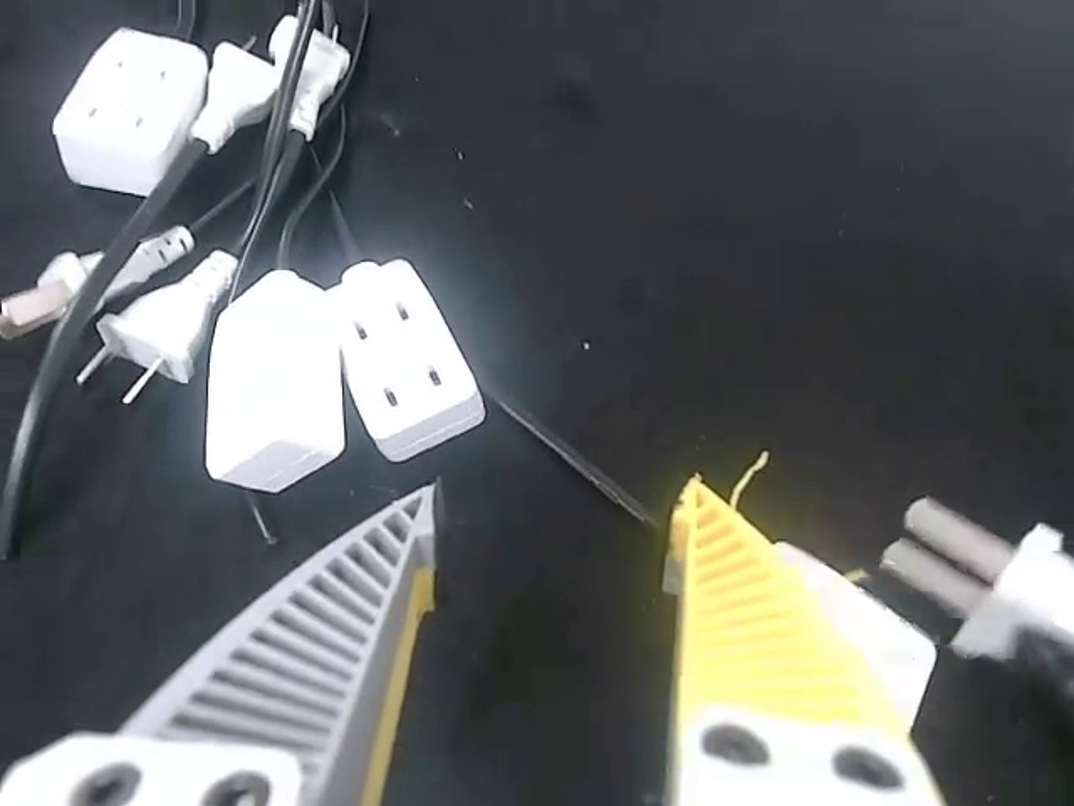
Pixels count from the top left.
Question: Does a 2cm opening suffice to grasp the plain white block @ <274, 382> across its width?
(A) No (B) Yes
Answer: (A) No

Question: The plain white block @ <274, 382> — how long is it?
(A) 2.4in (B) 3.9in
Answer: (A) 2.4in

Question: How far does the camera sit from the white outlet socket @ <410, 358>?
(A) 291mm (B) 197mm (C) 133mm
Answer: (B) 197mm

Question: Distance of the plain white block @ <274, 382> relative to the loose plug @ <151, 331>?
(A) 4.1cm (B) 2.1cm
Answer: (A) 4.1cm

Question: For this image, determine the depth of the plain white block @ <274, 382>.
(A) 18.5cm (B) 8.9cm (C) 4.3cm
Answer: (A) 18.5cm

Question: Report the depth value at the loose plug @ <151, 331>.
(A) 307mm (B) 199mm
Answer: (B) 199mm

